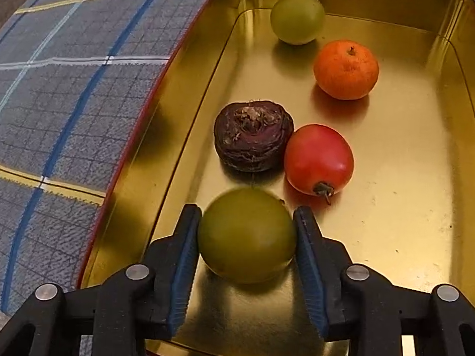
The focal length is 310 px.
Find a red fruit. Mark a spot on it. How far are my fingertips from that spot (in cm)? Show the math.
Where the fingertips would meet: at (244, 213), depth ≈ 13.1 cm
Red fruit: at (317, 163), depth ≈ 12.8 cm
Ahead = object depth − fingertip depth = 12.8 − 13.1 = -0.3 cm
Right of the fingertips ≈ 3.1 cm
Down from the fingertips ≈ -2.2 cm
Total distance = √(ahead² + right² + down²) = √((-0.3)² + 3.1² + (-2.2)²) = 3.8 cm
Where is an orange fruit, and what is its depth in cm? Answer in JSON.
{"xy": [345, 68], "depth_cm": 15.9}
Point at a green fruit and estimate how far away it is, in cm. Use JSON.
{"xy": [248, 236], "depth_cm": 9.6}
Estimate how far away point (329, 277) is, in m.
0.074
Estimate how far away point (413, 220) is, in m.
0.134
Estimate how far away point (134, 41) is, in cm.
23.5
